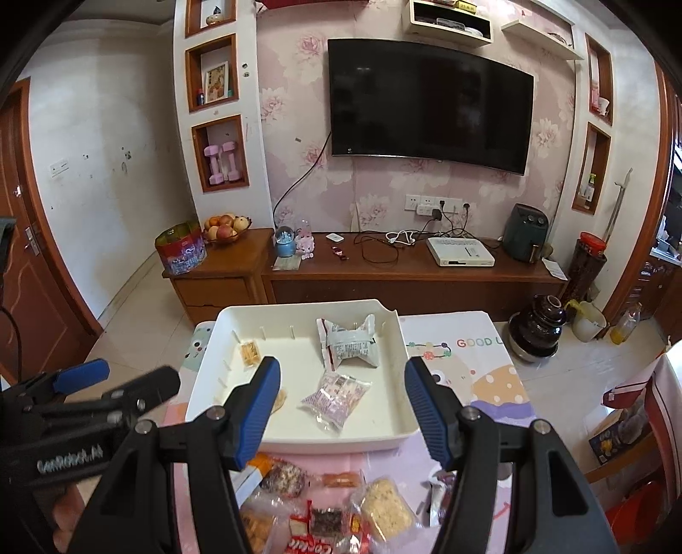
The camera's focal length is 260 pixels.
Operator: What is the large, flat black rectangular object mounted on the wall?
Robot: It is a television.
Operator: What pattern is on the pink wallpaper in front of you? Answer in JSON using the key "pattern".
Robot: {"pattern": "floral"}
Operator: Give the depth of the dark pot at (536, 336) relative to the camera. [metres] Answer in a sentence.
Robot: It's roughly 1.049 m from the lens.
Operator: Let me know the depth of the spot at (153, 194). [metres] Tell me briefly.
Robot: Roughly 1.907 m.
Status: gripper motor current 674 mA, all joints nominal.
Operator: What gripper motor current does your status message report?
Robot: The reported gripper motor current is 674 mA.
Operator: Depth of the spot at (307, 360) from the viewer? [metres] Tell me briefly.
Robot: Maybe 0.456 m.
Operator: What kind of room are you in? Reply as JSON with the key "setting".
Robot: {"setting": "living room"}
